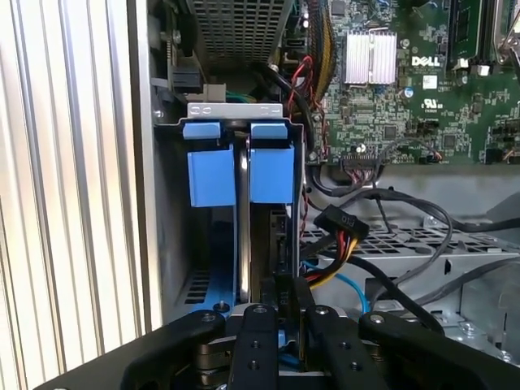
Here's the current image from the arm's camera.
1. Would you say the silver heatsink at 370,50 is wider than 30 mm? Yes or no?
yes
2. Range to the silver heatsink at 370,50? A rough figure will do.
about 279 mm
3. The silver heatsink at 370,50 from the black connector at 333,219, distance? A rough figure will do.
about 192 mm
